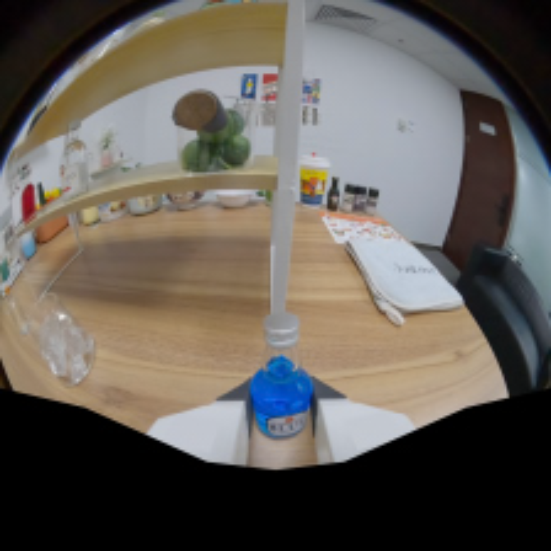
Quick one: depth of point (247, 323)? Tell me briefly. Point (247, 323) is at a depth of 23.6 cm.
i need the depth for point (141, 365)
Tell me briefly. The range from the camera to point (141, 365) is 17.4 cm.
Depth to point (394, 205), please. Tell me briefly. Relative to the camera, point (394, 205) sits at a depth of 195.1 cm.
Looking at this photo, is point (387, 129) farther from the camera than point (362, 252)? Yes
How far into the scene is point (286, 215), counting from the camera? Tell me briefly. From the lens, point (286, 215) is about 13.8 cm away.
Along the viewing direction, how far away is point (419, 134)? Tell me briefly. Point (419, 134) appears at a camera distance of 144.6 cm.
